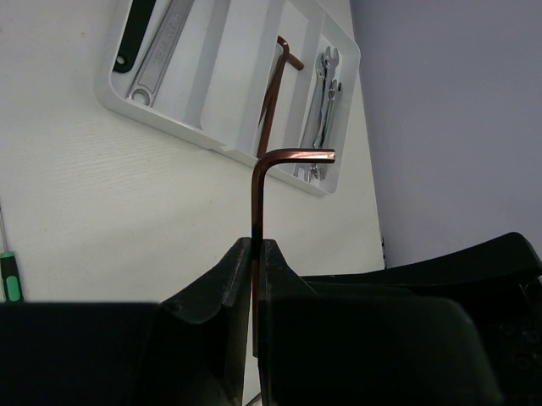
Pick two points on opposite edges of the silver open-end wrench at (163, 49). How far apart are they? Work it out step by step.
Actual size ≈ 2.3 cm
Edge pixels: (150, 44), (172, 53)
Size in the image = √((172 - 150)² + (53 - 44)²) = 24 px
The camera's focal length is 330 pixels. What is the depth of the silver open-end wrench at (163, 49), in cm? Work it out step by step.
Depth = focal length × actual size / size in the image = 330 × 2.3 / 24 = 31.6 cm
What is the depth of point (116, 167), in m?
0.326
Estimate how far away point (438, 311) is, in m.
0.033
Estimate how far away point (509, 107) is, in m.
0.531
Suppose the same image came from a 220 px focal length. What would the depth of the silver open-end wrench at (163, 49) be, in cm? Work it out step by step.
Depth = focal length × actual size / size in the image = 220 × 2.3 / 24 = 21.1 cm
